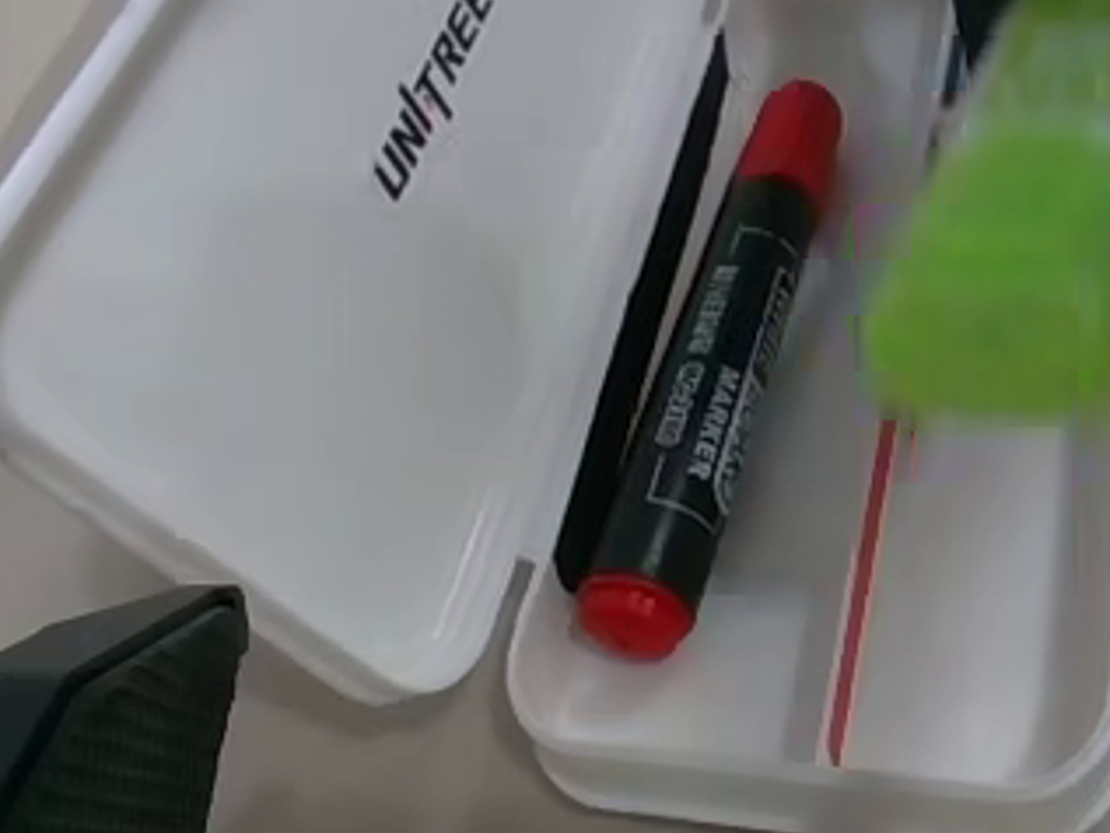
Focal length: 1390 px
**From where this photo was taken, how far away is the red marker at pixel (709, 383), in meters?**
0.240 meters

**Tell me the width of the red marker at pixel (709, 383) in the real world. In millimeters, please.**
18 millimeters

